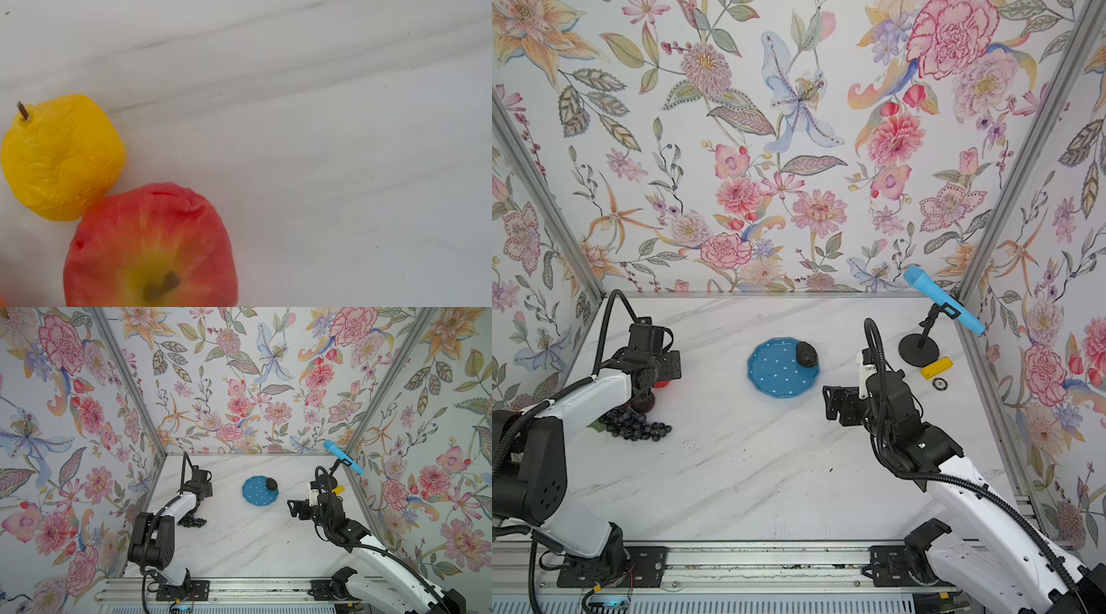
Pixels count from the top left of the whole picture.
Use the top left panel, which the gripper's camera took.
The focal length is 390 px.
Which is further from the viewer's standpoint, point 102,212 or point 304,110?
point 304,110

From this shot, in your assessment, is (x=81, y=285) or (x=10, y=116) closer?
(x=81, y=285)

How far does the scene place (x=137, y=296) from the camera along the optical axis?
124 millimetres

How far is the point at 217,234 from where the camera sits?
138mm

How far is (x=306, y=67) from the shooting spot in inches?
8.45

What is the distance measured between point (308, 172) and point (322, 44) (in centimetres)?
6.4

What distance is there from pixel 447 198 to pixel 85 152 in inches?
6.38

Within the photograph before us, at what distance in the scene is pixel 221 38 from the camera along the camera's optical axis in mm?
214

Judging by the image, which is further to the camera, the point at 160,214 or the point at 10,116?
the point at 10,116

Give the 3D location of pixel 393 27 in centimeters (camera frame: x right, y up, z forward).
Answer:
(7.1, 6.1, 22.4)

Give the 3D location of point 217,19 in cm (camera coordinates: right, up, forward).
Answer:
(-1.6, 7.0, 21.6)

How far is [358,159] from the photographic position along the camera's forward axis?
0.678 feet

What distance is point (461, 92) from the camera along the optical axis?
21.9cm

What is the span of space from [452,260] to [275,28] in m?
0.127

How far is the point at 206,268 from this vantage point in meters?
0.131

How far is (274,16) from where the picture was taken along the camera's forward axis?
0.220m

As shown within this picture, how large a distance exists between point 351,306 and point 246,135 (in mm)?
83
